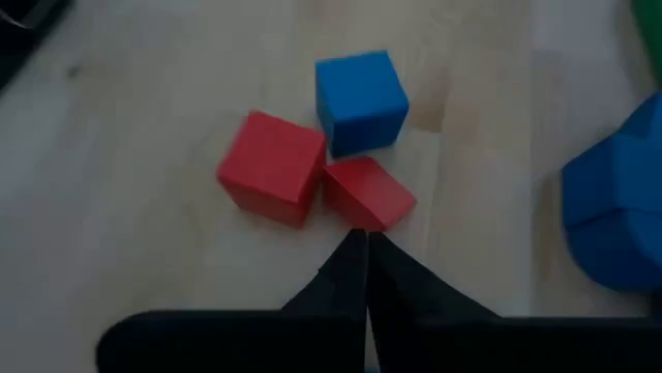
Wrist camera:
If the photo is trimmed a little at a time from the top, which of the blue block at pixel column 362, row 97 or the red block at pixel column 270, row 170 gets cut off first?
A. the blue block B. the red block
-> A. the blue block
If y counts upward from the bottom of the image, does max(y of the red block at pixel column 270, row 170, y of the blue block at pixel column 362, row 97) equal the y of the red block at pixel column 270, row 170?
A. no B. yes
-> A. no
